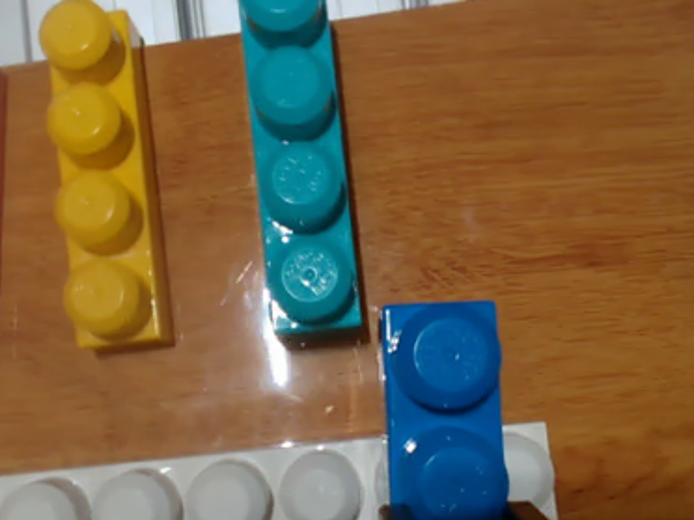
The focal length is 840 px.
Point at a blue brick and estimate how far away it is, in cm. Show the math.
Location: (293, 243)
Opposite edges: (256, 171), (344, 161)
Apparent size = sqrt((344 - 256)^2 + (171 - 161)^2) = 89 px
True size: about 2.9 cm
Depth = focal length * true size / apparent size = 840 * 2.9 / 89 = 27.4 cm
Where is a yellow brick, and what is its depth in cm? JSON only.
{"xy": [114, 306], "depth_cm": 28.8}
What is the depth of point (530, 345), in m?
0.319
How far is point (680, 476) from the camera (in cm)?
31.2
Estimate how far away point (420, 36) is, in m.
0.333
